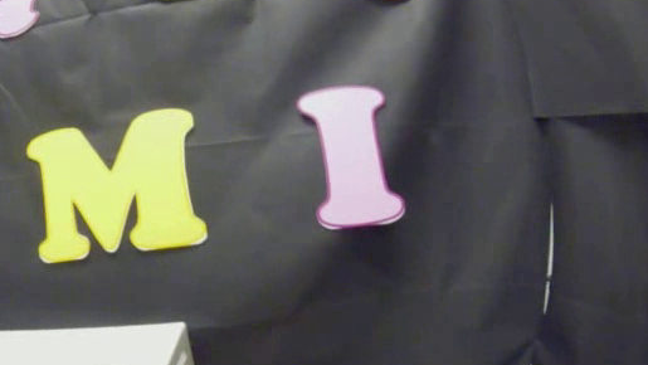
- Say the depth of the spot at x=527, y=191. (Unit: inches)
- Roughly 32.8 in from the viewpoint.
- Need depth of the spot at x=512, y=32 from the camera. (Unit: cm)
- 83.8 cm from the camera.
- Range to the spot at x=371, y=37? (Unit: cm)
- Maybe 81.5 cm.
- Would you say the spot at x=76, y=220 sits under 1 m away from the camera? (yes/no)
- yes
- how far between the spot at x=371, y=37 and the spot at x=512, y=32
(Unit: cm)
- That's roughly 36.4 cm.
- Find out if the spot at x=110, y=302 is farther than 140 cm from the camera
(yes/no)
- no
